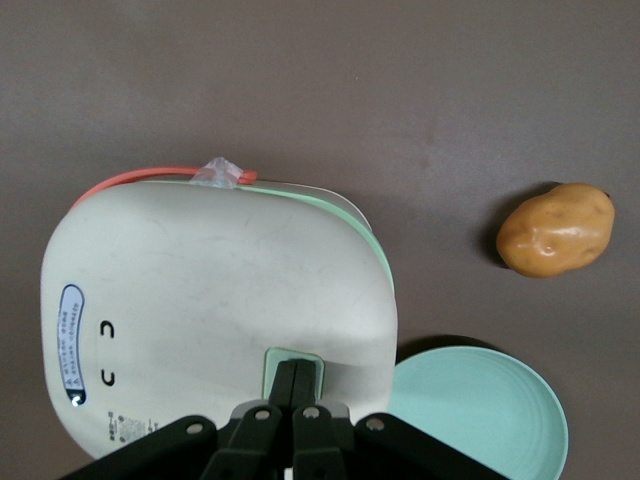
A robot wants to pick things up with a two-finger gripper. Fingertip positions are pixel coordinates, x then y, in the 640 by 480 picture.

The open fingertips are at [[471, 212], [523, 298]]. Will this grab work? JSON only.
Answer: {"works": false, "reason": "slips"}

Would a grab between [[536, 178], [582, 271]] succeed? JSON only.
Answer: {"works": true}

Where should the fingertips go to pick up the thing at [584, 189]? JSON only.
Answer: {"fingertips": [[532, 183], [567, 276]]}

